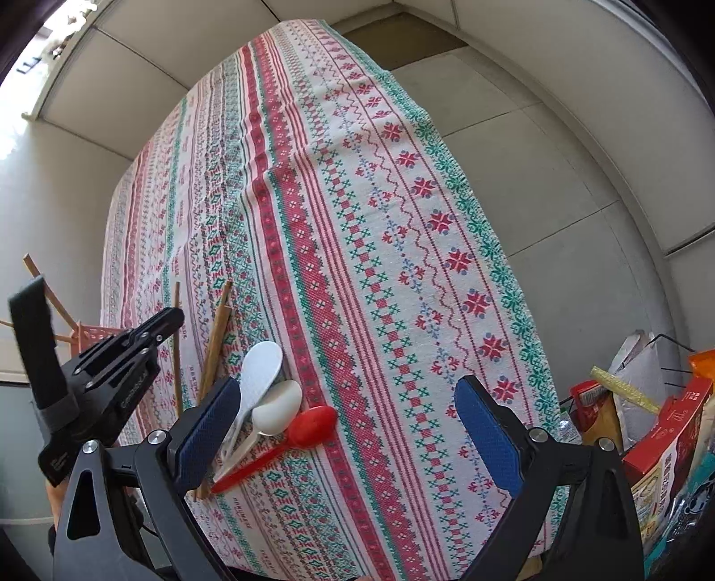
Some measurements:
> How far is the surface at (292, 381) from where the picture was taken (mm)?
Roughly 196 millimeters from the viewpoint.
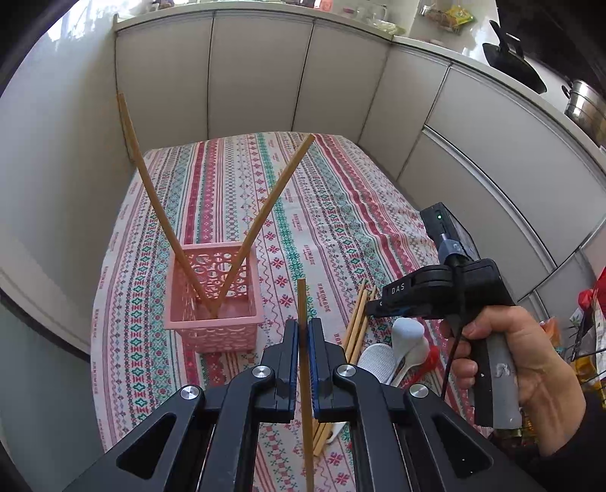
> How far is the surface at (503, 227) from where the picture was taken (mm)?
Roughly 549 millimeters from the viewpoint.
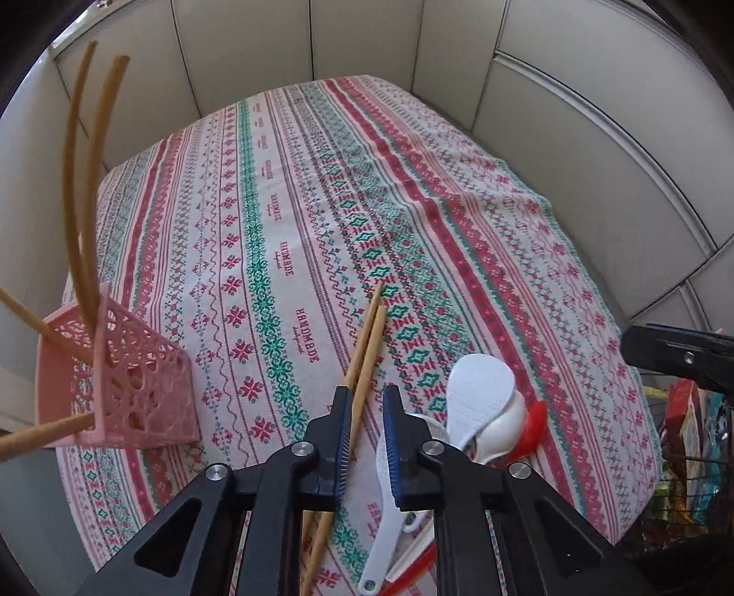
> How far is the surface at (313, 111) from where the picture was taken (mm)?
Roughly 339 millimeters from the viewpoint.
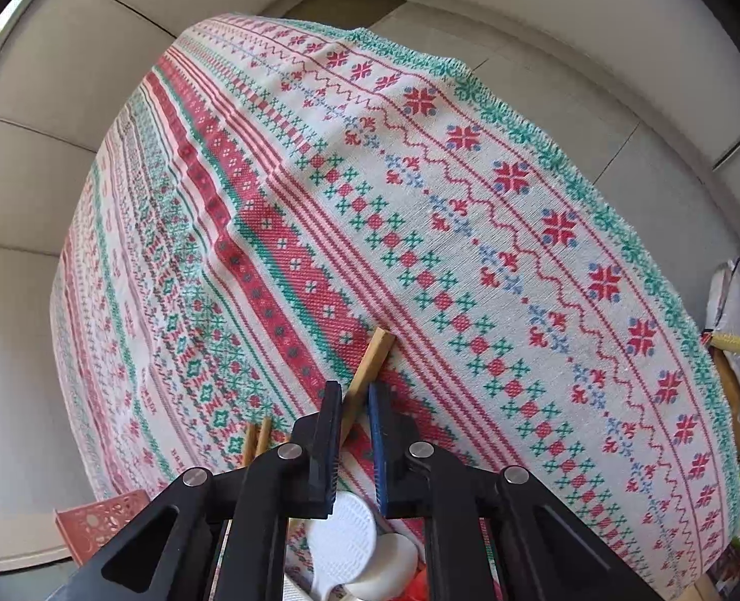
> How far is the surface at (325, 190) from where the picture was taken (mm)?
Roughly 143 millimeters from the viewpoint.
